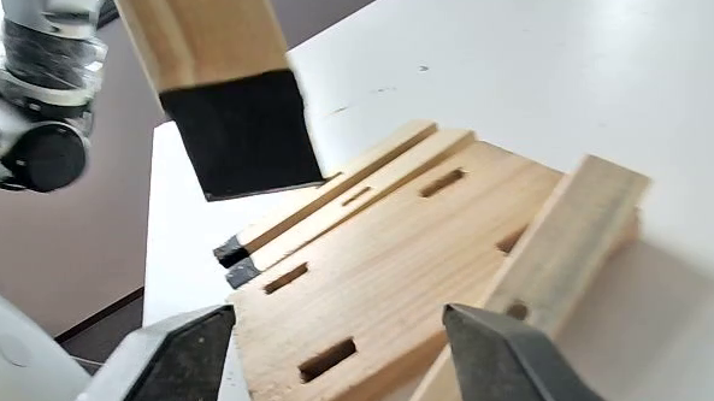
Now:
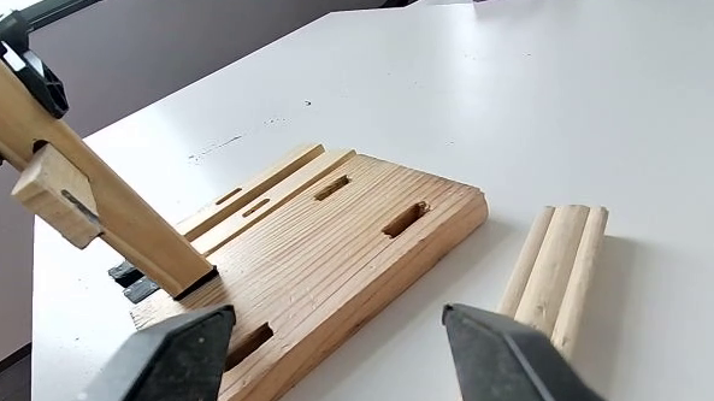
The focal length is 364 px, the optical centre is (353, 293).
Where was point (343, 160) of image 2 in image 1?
[459, 147]
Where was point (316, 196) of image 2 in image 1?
[421, 192]
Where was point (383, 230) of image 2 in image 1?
[497, 245]
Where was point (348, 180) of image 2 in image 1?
[463, 174]
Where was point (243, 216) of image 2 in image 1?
[342, 205]
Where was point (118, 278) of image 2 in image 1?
[221, 260]
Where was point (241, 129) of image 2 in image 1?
[348, 98]
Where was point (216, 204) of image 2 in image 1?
[316, 188]
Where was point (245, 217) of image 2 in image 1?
[343, 207]
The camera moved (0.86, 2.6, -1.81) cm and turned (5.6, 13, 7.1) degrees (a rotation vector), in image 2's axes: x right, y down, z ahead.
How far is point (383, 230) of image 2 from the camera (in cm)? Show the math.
Same point in image 1: (497, 245)
Lens distortion: small
Corrected for the turn = (497, 245) rotated by (-5.6, -13, -7.1) degrees = (403, 271)
Parallax in y = 271 - 230 = 41 px
Pixels from centre = 271 - 293 = -22 px
Depth = (focal length * move down - pixels from centre * move ahead) / parallax = (364 * 2.6 - (-22) * (-1.81)) / 41 = (946.4 - 39.82) / 41 = 906.58 / 41 = 22.1 cm
